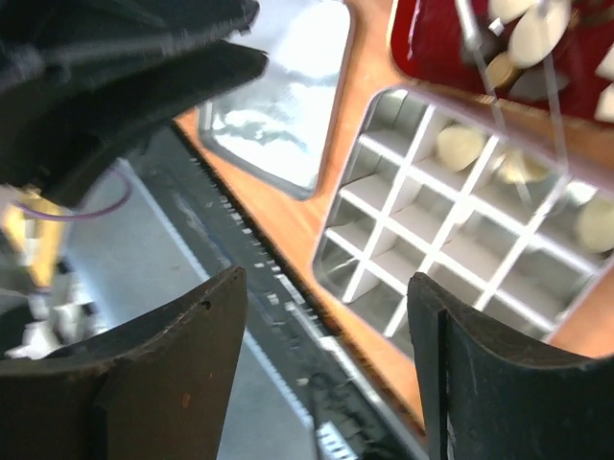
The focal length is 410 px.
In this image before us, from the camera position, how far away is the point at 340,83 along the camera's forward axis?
35.6cm

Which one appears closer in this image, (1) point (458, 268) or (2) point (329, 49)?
(1) point (458, 268)

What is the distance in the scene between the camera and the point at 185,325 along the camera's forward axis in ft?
0.317

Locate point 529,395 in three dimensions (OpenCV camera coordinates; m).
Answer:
(0.028, 0.021, 0.049)

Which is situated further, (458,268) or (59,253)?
(59,253)

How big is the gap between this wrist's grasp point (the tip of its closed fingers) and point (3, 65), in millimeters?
137

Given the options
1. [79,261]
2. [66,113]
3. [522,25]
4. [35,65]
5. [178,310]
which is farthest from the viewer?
[79,261]

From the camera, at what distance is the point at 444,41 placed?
290mm

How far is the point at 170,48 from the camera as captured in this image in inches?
6.60

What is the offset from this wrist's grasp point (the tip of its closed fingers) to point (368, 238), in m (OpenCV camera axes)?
(0.047, -0.010, 0.205)

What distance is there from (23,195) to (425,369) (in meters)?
0.194

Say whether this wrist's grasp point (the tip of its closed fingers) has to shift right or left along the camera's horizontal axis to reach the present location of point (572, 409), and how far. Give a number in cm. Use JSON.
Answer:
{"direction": "right", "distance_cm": 2.4}

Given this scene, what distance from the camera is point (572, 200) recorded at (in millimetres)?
255

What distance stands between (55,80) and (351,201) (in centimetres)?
21.1

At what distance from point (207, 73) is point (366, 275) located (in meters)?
0.204

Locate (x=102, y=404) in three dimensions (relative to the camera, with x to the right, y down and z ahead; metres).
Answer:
(-0.031, 0.026, 0.065)

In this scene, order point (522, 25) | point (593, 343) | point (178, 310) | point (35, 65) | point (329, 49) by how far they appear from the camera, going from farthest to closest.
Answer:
point (329, 49)
point (593, 343)
point (522, 25)
point (35, 65)
point (178, 310)

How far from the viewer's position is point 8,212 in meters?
0.203

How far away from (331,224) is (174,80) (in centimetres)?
18.1

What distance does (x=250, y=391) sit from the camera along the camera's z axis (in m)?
0.578

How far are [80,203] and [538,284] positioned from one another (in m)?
0.297

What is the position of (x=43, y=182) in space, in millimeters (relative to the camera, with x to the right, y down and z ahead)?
(-122, -22, 201)

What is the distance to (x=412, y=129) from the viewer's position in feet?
1.060

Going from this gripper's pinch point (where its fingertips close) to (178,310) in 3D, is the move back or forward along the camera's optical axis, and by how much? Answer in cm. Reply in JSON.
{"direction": "back", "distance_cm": 4.4}

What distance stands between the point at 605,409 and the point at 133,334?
85 mm

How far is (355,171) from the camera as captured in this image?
1.075 feet

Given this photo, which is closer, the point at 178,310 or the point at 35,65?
the point at 178,310
